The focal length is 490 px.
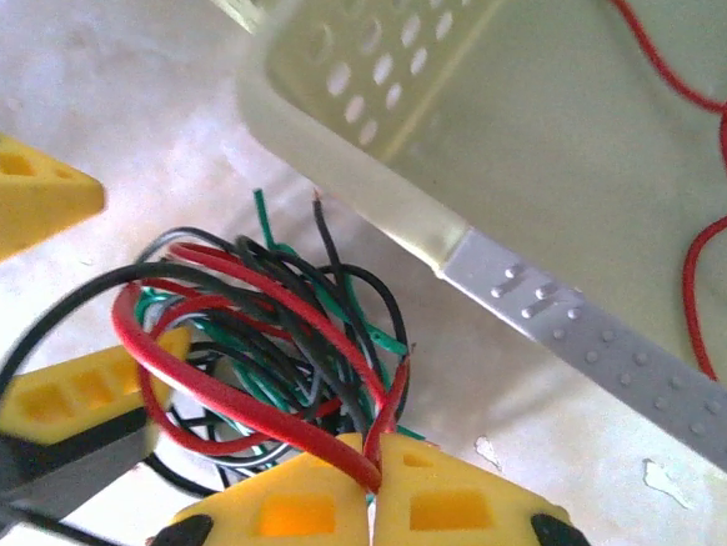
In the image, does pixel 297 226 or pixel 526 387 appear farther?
pixel 297 226

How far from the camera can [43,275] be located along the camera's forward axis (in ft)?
0.71

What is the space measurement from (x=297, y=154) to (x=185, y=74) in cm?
14.5

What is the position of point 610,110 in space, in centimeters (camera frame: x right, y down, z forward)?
(8.5, -5.6, 16.8)

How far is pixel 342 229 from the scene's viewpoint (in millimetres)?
187

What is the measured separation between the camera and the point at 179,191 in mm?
207

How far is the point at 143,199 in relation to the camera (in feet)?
0.69

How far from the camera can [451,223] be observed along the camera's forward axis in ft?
0.30

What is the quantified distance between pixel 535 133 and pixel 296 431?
14.7 centimetres

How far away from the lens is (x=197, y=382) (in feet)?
0.22

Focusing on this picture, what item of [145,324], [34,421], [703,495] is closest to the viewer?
[34,421]

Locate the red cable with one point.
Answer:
(390, 409)

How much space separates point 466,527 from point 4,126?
10.76 inches

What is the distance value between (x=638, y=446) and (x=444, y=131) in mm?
124

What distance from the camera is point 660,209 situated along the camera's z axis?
16.0cm

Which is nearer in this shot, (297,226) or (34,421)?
(34,421)

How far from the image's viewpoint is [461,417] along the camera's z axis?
166 millimetres

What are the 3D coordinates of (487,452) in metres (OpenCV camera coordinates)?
(0.041, 0.060, 0.162)
